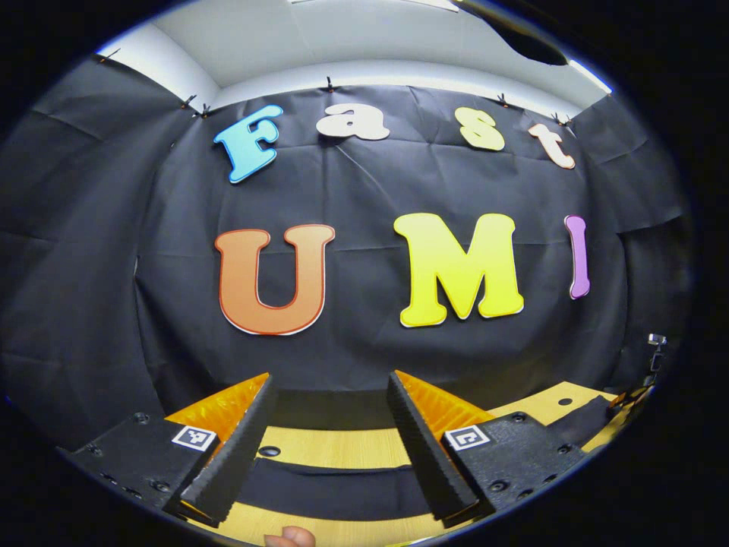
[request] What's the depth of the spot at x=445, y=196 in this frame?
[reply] Around 0.600m
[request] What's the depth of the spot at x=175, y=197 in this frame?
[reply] Around 0.585m
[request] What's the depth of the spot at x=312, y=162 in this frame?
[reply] Around 0.650m
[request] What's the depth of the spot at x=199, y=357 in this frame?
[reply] Around 0.514m
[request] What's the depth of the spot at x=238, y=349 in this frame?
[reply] Around 0.527m
